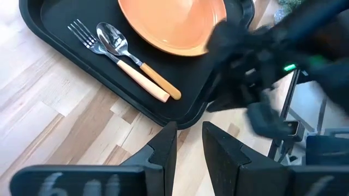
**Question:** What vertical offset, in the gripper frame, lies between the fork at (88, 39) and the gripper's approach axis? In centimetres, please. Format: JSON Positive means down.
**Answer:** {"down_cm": -5.0}

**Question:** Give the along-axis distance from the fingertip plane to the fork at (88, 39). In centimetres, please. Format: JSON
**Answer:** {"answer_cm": 22.6}

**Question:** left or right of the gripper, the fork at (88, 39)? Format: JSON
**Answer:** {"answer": "left"}

